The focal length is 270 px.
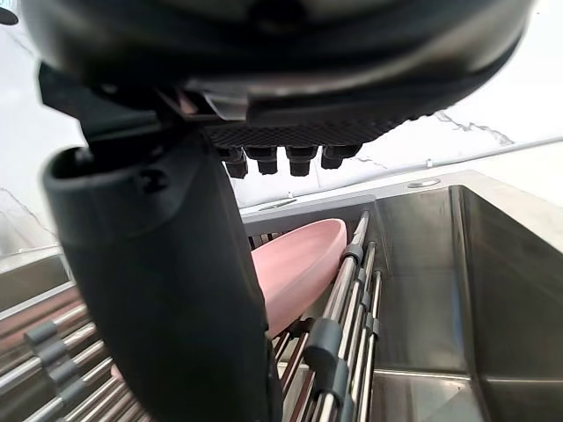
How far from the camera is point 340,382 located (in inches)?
3.34

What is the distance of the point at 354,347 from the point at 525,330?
0.104 metres

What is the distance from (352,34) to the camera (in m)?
0.042

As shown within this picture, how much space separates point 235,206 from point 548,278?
0.129 m

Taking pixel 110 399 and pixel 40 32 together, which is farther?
pixel 110 399

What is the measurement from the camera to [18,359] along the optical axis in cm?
16.4

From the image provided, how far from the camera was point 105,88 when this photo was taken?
4.8 cm

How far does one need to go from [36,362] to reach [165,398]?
18.2 centimetres

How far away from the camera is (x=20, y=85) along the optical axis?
56.9 cm

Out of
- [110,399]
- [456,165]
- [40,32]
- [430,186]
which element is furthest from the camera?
[456,165]

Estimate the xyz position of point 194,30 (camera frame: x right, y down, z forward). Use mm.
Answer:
(-14, -28, 41)

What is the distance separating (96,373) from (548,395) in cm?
27.8

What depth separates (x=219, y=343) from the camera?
0.062 m

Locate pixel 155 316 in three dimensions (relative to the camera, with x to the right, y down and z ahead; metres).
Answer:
(-0.026, 0.021, 0.054)

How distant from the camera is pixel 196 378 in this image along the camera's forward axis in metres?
0.061

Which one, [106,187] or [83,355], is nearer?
[106,187]

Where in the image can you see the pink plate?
[294, 273]

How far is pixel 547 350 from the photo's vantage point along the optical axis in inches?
4.77
